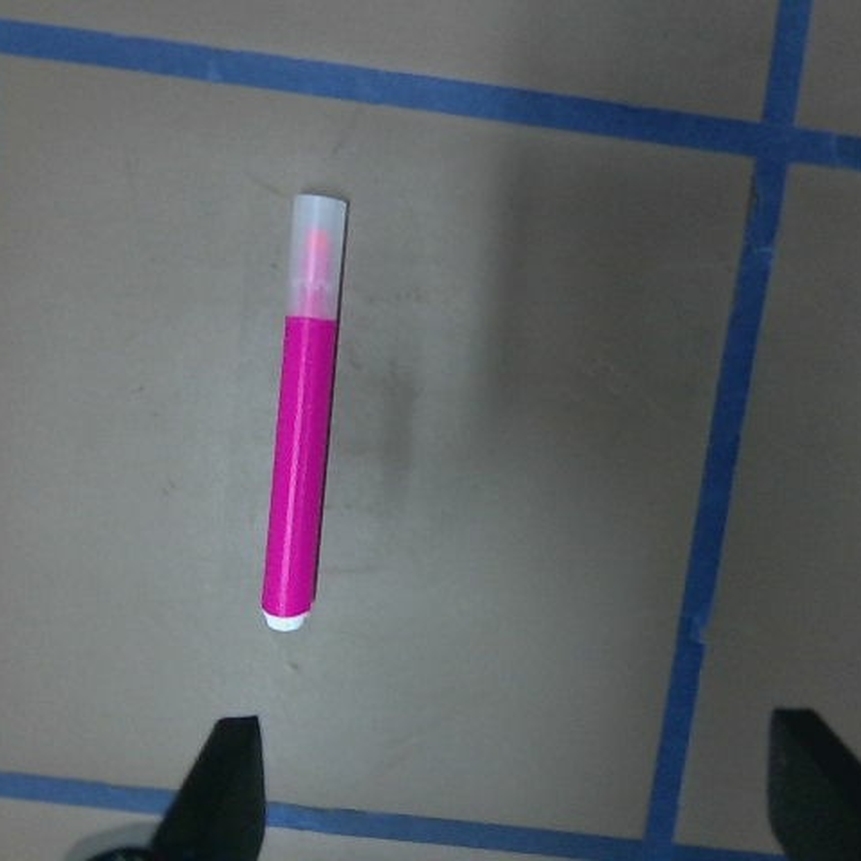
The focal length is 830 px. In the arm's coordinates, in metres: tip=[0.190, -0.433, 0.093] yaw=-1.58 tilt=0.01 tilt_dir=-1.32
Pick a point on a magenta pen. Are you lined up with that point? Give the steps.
Magenta pen: pixel (320, 216)
Going straight down, the gripper lands at: (482, 571)
Error right in the picture ≈ -0.047 m
Error up in the picture ≈ 0.114 m
Picture right, in the arm's axes = (cos(yaw), sin(yaw)) = (cos(-1.58), sin(-1.58)) = (-0.009, -1.000)
Picture up, in the arm's axes = (-sin(yaw), cos(yaw)) = (1.000, -0.009)
Move = error right × picture right + error up × picture up = -0.047 × (-0.009, -1.000) + 0.114 × (1.000, -0.009) = (0.114, 0.046) m
Goal = tip + move = (0.190, -0.433) + (0.114, 0.046) = (0.304, -0.387) m
Distance to move = √(0.114² + 0.046²) = 0.123 m
Lined up (within 0.02 m)? 0.123 ≥ 0.02, so no
